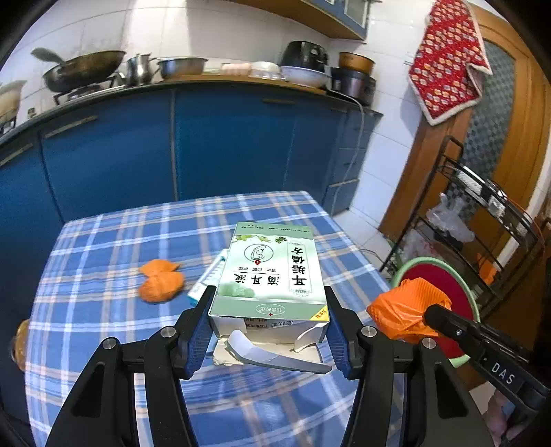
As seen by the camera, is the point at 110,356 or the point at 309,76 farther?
the point at 309,76

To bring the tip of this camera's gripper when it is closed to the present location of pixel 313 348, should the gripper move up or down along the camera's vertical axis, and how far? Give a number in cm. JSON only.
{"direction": "down", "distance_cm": 2.5}

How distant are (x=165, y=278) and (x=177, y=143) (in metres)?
0.441

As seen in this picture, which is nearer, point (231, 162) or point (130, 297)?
point (130, 297)

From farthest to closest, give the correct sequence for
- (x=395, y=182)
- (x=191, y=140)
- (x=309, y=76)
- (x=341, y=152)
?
1. (x=395, y=182)
2. (x=341, y=152)
3. (x=309, y=76)
4. (x=191, y=140)

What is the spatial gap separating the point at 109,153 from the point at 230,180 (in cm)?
42.0

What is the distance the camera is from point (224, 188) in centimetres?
72.5

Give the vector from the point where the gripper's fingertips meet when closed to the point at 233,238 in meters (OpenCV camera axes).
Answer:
(-0.024, -0.033, 0.007)

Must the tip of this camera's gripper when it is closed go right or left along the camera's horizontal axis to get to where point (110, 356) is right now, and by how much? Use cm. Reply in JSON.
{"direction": "left", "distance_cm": 5.9}

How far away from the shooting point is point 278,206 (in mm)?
423

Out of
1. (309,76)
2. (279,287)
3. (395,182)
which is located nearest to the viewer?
(279,287)

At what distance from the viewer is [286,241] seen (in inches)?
5.40

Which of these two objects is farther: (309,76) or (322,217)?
(309,76)

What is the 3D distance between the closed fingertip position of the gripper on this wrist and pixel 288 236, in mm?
38

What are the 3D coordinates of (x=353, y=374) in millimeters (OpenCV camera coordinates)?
(30, 51, 62)

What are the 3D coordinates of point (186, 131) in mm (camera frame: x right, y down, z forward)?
(-236, -290, 513)

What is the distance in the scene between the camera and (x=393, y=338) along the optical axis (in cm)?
14.5

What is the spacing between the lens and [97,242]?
0.279 metres

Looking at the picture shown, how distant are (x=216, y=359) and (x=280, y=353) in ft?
0.110

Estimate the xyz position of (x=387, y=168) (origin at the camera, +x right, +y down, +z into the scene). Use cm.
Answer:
(77.2, -44.4, 121.0)

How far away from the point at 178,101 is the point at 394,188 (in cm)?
132.7

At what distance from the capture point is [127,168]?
0.456 m

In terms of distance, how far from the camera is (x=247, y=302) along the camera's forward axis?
97mm

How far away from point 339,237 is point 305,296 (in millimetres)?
290

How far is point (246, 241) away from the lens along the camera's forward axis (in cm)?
13.4

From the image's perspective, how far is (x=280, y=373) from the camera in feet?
0.604

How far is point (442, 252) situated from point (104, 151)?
3.247 feet
